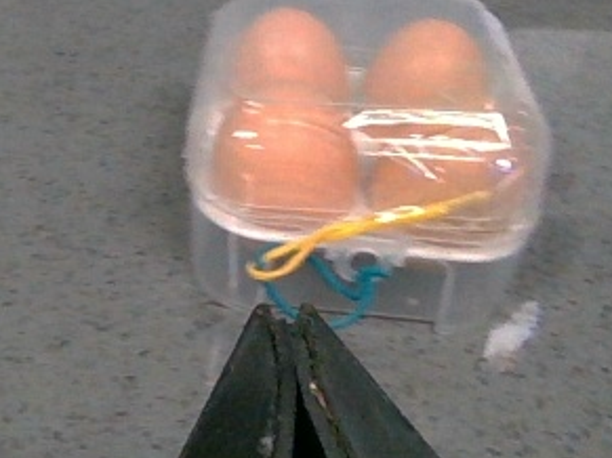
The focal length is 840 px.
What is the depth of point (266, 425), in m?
0.077
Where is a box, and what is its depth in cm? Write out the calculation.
Position in the image: (331, 148)
Opposite edges: (189, 134), (544, 171)
Span in the image = √((544 - 189)² + (171 - 134)²) = 357 px
Physical span ≈ 9.6 cm
Distance from the camera = focal length · physical span / span in the image = 840 · 9.6 / 357 = 22.6 cm
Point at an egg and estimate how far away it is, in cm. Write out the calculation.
Position in the image: (430, 68)
Opposite edges: (372, 61), (485, 66)
Span in the image = √((485 - 372)² + (66 - 61)²) = 113 px
Physical span ≈ 3.5 cm
Distance from the camera = focal length · physical span / span in the image = 840 · 3.5 / 113 = 26.0 cm
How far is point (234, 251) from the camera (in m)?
0.232
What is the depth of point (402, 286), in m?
0.234
